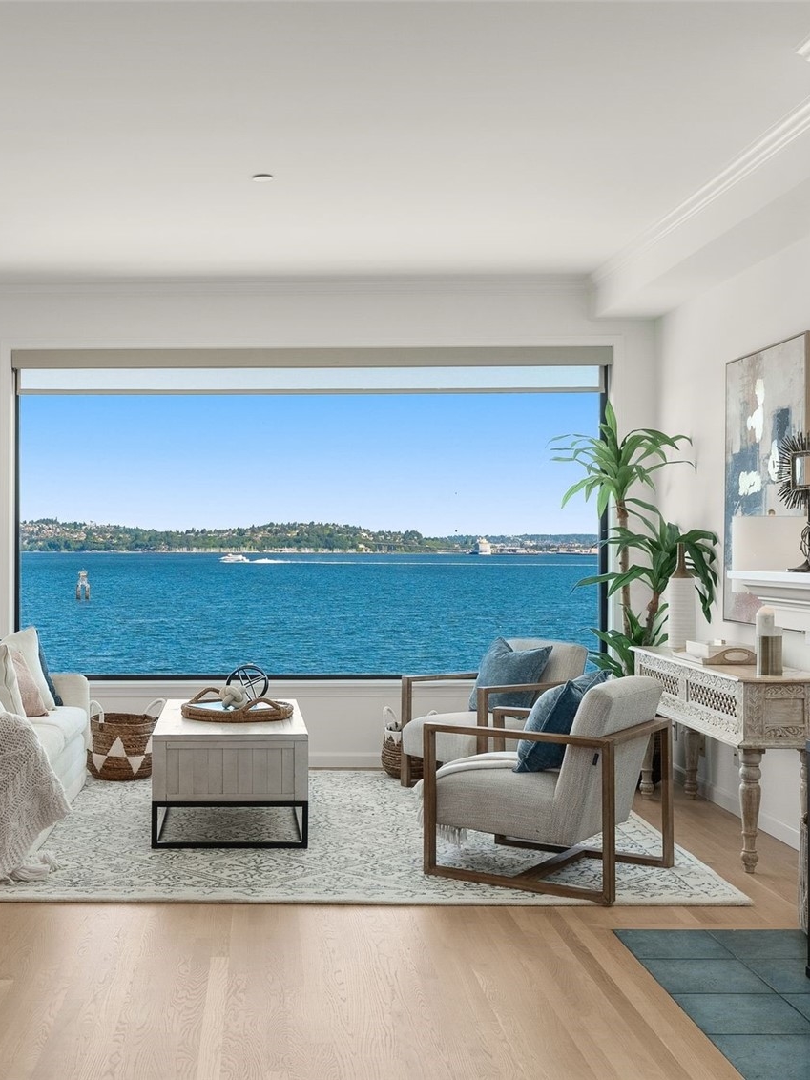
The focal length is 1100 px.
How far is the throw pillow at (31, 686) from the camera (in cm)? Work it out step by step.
Edges: (16, 648), (34, 717)
Actual span: about 36.1 cm
Apparent span = sqrt((34 - 16)^2 + (717 - 648)^2) = 71 px
Distance from the camera = focal length * actual span / apparent span = 1100 * 36.1 / 71 = 559.3 cm
